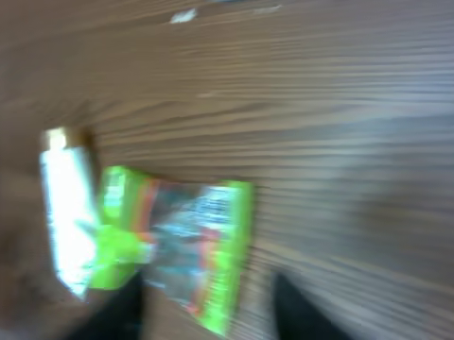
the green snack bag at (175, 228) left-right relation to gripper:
left
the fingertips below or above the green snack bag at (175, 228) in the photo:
below
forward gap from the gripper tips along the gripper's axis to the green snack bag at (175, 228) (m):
0.17
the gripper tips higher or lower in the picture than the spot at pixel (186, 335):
higher
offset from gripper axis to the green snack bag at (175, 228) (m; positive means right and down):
(-0.03, 0.10)
